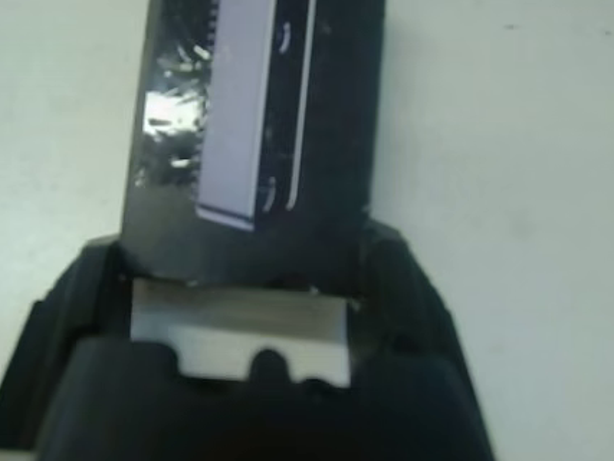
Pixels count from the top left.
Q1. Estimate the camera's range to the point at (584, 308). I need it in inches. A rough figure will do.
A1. 5

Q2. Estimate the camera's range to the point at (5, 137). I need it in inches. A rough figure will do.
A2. 5

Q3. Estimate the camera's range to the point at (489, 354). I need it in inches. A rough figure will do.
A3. 5

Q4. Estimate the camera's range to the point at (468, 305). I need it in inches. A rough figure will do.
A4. 5

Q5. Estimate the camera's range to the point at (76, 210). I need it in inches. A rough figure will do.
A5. 5

